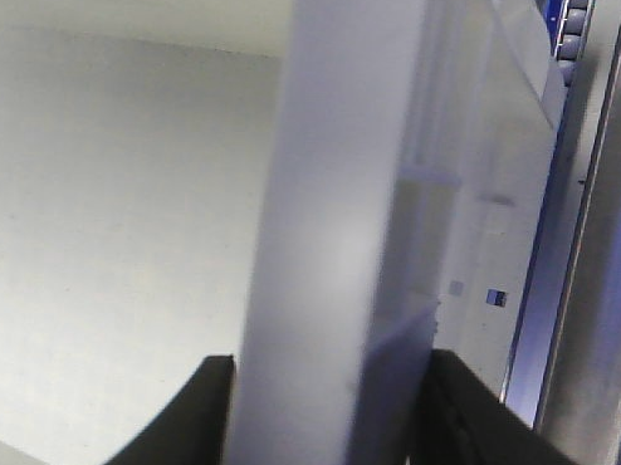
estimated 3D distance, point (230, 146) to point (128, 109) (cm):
6.9
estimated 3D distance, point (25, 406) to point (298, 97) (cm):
38.6
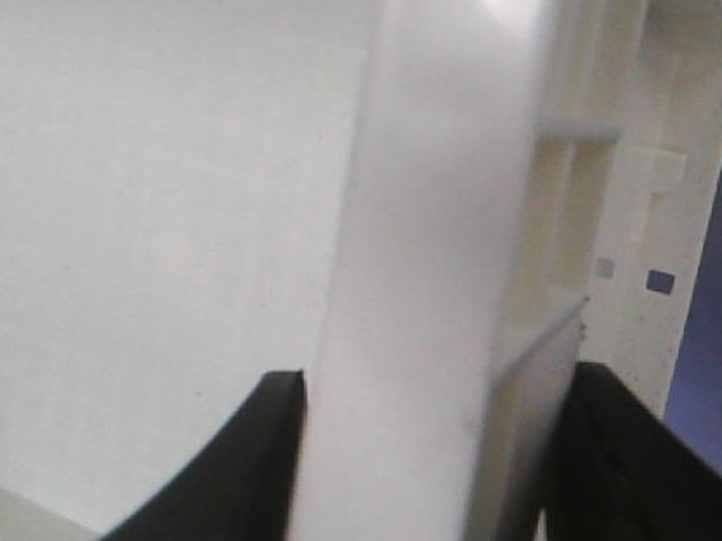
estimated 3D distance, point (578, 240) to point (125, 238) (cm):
26.6
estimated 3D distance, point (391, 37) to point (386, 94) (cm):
0.5
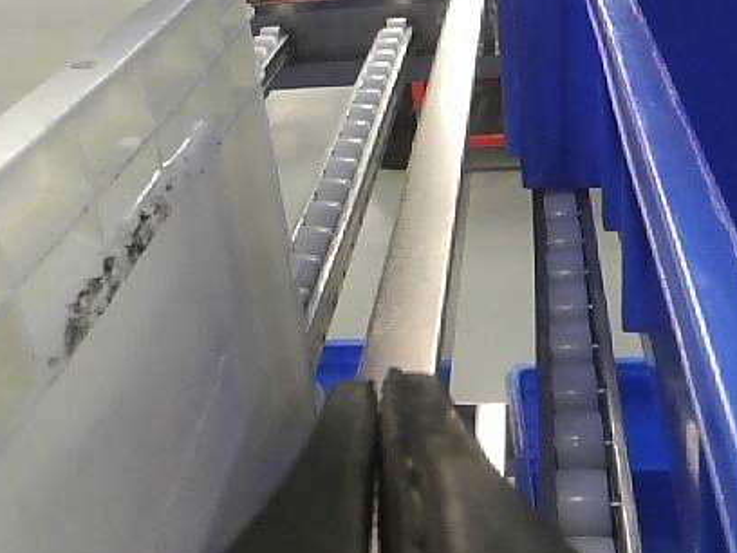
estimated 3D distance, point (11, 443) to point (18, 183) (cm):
5.3
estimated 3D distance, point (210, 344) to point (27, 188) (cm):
13.2
